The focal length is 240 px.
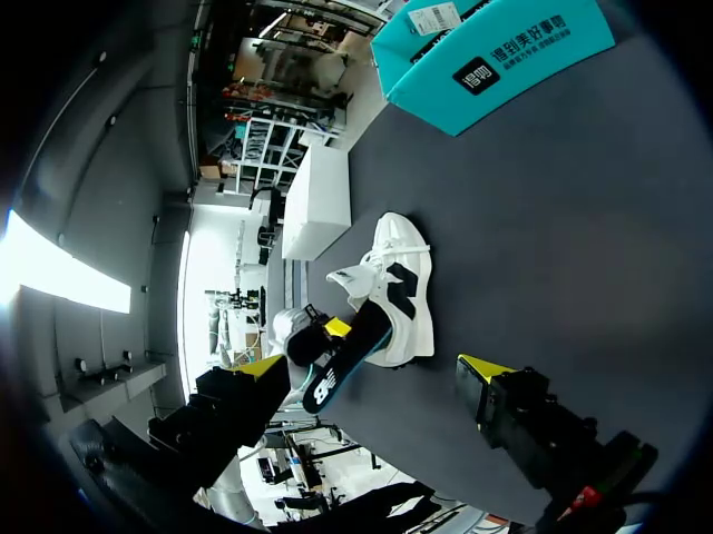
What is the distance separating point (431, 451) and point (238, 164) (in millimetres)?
4605

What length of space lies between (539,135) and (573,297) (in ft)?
0.729

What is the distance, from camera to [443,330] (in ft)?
1.226

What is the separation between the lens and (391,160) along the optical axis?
52.9 cm

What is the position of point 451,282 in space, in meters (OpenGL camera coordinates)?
(0.128, -0.013, -0.368)

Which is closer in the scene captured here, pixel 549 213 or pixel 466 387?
pixel 466 387

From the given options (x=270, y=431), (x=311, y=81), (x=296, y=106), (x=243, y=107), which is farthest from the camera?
(x=311, y=81)

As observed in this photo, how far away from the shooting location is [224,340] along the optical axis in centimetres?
212.3

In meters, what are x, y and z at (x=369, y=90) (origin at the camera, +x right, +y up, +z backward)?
(-0.052, 2.442, -2.412)

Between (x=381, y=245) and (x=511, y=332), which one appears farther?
(x=381, y=245)

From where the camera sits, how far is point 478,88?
23.8cm

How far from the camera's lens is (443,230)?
1.264ft

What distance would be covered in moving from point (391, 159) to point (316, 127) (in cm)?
322.9

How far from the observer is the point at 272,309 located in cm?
215.2

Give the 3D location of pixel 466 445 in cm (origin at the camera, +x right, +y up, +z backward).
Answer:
(15.7, -29.0, -29.3)

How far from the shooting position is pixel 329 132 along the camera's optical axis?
3027mm

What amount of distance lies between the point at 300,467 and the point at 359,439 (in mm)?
1461

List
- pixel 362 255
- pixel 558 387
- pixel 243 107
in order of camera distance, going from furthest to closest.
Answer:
pixel 243 107 > pixel 362 255 > pixel 558 387

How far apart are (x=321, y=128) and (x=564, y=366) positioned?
375.5 cm

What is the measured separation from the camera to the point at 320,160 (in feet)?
2.244

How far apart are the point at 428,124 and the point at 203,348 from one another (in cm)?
508.2

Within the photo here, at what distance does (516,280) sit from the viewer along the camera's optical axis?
26.9 cm

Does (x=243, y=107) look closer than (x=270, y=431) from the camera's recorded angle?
No
